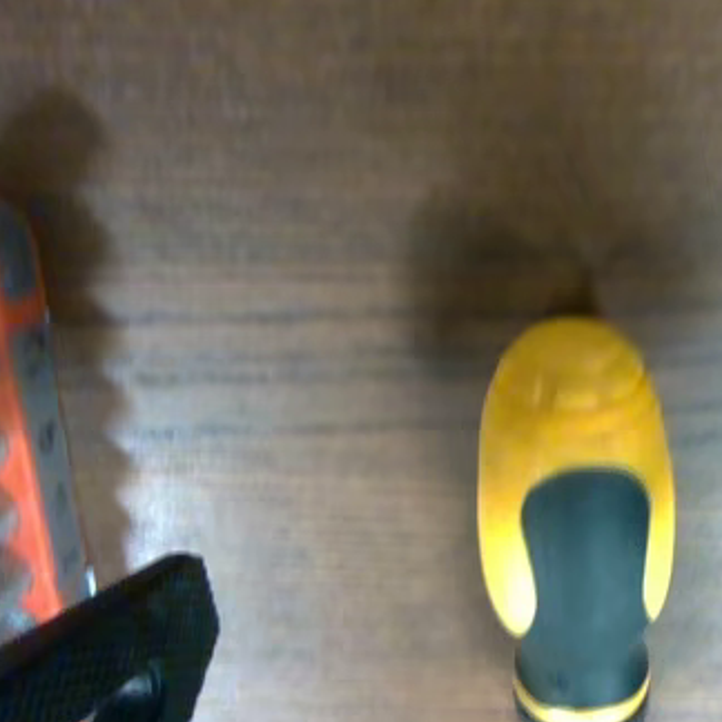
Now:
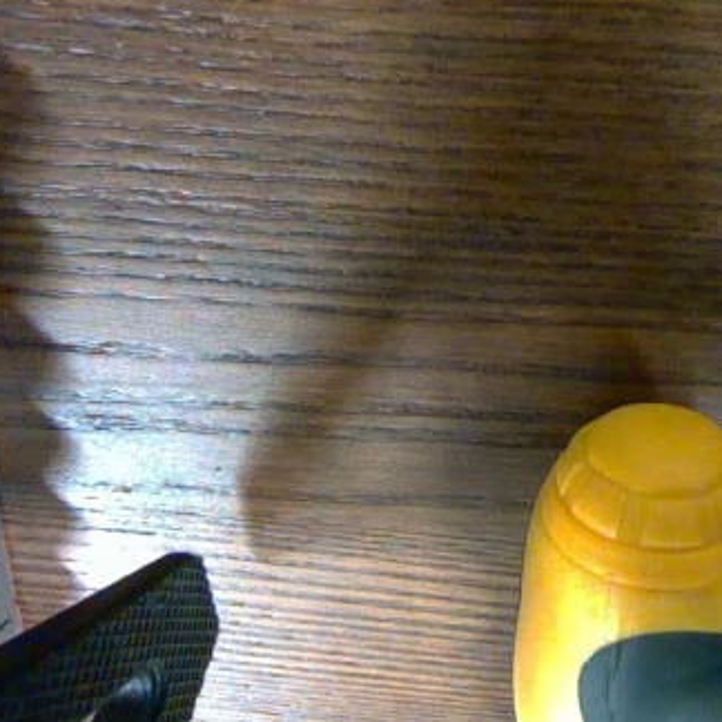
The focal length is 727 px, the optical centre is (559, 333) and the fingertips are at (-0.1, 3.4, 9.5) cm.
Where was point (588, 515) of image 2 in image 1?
[518, 395]
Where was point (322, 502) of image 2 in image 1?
[326, 434]
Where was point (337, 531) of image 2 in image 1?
[339, 458]
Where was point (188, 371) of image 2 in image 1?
[217, 332]
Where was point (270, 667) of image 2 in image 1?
[289, 584]
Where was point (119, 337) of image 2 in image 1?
[163, 309]
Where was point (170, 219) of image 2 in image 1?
[201, 215]
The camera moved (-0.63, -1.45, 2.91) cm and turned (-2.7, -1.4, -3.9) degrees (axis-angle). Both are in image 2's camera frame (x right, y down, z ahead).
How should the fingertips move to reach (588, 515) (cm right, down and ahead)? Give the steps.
In image 1: (518, 395)
Lens distortion: small
Corrected for the turn = (518, 395) rotated by (2.7, 1.4, 3.9) degrees = (533, 358)
Disparity in y = 358 - 515 = -157 px
Pixels from centre = 358 - 333 = 25 px
Depth = (focal length · move down - pixels from centre · move ahead) / disparity = (727 · (-1.45) - 25 · 2.91) / (-157) = (-1054.15 - 72.75) / (-157) = -1126.9 / (-157) = 7.2 cm
Right of the camera = (x - centre x) · depth / focal length = (588 - 559) · 7.2 / 727 = 0.3 cm
Down from the camera = (y - centre y) · depth / focal length = (515 - 333) · 7.2 / 727 = 1.8 cm
Offset = (right, down, depth) - fingertips = (0.3, 1.8, 7.2) - (-0.1, 3.4, 9.5) = (0.4, -1.6, -2.3) cm
Between the fingers? no
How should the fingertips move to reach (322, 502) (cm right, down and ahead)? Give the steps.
In image 1: (326, 434)
Lens distortion: small
Corrected for the turn = (326, 434) rotated by (2.7, 1.4, 3.9) degrees = (341, 383)
Disparity in y = 383 - 502 = -119 px
Pixels from centre = 383 - 333 = 50 px
Depth = (focal length · move down - pixels from centre · move ahead) / disparity = (727 · (-1.45) - 50 · 2.91) / (-119) = (-1054.15 - 145.5) / (-119) = -1199.65 / (-119) = 10.1 cm
Right of the camera = (x - centre x) · depth / focal length = (322 - 559) · 10.1 / 727 = -3.3 cm
Down from the camera = (y - centre y) · depth / focal length = (502 - 333) · 10.1 / 727 = 2.3 cm
Offset = (right, down, depth) - fingertips = (-3.3, 2.3, 10.1) - (-0.1, 3.4, 9.5) = (-3.2, -1.1, 0.6) cm
Between the fingers? maybe
